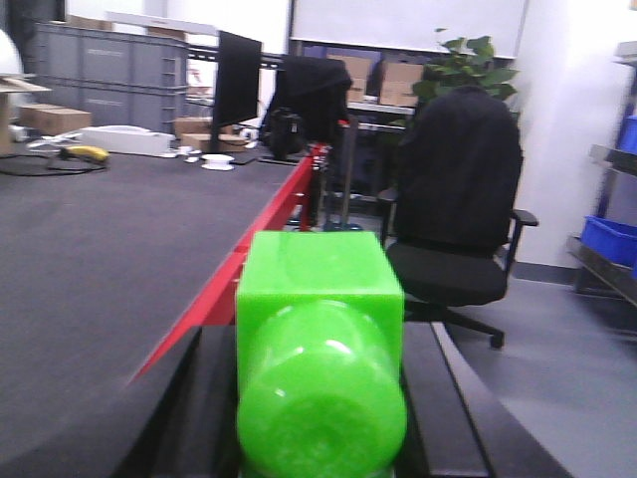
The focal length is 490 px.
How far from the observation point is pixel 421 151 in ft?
8.374

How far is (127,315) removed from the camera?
687mm

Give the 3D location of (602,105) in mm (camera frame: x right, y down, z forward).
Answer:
(1875, -716, 3148)

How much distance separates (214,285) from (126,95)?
1.755 m

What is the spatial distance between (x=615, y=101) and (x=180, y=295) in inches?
130.36

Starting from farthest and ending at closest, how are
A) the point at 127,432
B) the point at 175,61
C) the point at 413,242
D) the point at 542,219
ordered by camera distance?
the point at 542,219 > the point at 413,242 > the point at 175,61 > the point at 127,432

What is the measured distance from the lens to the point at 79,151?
5.337ft

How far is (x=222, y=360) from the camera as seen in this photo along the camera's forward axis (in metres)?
0.100

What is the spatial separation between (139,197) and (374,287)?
1299 millimetres

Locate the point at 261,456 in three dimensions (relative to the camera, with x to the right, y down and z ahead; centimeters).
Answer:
(-0.7, 3.9, 8.1)

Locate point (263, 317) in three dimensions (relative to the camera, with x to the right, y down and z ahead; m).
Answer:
(-0.008, 0.018, 0.089)

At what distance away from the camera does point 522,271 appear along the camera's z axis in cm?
347.8

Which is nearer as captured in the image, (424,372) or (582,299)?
(424,372)

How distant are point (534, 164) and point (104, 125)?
2719 millimetres

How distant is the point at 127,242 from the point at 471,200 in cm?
199.4

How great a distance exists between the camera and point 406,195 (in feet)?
8.534

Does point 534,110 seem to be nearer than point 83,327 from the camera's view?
No

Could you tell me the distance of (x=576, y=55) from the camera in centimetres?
313.2

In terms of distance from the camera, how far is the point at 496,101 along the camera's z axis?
257.0 cm

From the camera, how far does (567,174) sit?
3.275 meters

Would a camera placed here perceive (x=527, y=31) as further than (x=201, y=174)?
Yes

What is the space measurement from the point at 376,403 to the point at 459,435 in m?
0.014

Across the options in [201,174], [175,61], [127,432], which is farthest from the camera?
[175,61]
